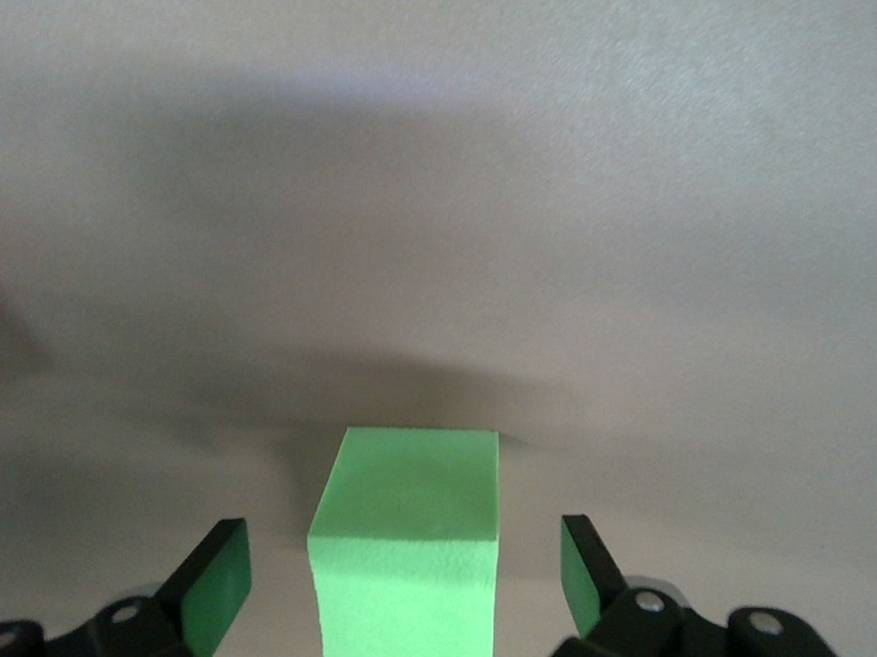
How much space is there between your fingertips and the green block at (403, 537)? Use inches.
roughly 0.5 in
